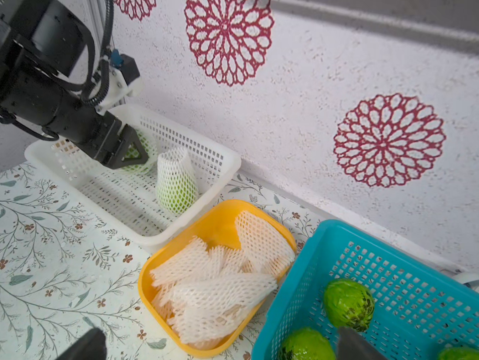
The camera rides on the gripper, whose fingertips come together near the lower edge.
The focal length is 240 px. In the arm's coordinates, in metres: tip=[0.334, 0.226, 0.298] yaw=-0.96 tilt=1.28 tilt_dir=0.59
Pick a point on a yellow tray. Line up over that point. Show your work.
Yellow tray: at (215, 224)
Spot straight below the gripper: below the image
Error right in the image ≈ -0.004 m
Error up in the image ≈ 0.281 m
Image right, in the arm's axes = (cos(yaw), sin(yaw)) = (cos(-0.96), sin(-0.96)) = (0.574, -0.819)
Image up, in the arm's axes = (-sin(yaw), cos(yaw)) = (0.819, 0.574)
Move = error right × image right + error up × image up = -0.004 × (0.574, -0.819) + 0.281 × (0.819, 0.574) = (0.228, 0.165) m
Goal = tip + move = (0.334, 0.226) + (0.228, 0.165) = (0.562, 0.391) m
Distance to move = √(0.228² + 0.165²) = 0.281 m
Already lined up (within 0.02 m)? 0.281 ≥ 0.02, so no
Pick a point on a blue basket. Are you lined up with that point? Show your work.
Blue basket: at (418, 268)
Spot straight below the gripper: below the image
Error right in the image ≈ 0.283 m
Error up in the image ≈ 0.157 m
Image right, in the arm's axes = (cos(yaw), sin(yaw)) = (cos(-0.96), sin(-0.96)) = (0.574, -0.819)
Image up, in the arm's axes = (-sin(yaw), cos(yaw)) = (0.819, 0.574)
Move = error right × image right + error up × image up = 0.283 × (0.574, -0.819) + 0.157 × (0.819, 0.574) = (0.291, -0.142) m
Goal = tip + move = (0.334, 0.226) + (0.291, -0.142) = (0.625, 0.084) m
Distance to move = √(0.291² + (-0.142)²) = 0.324 m
Lined up (within 0.02 m)? 0.324 ≥ 0.02, so no
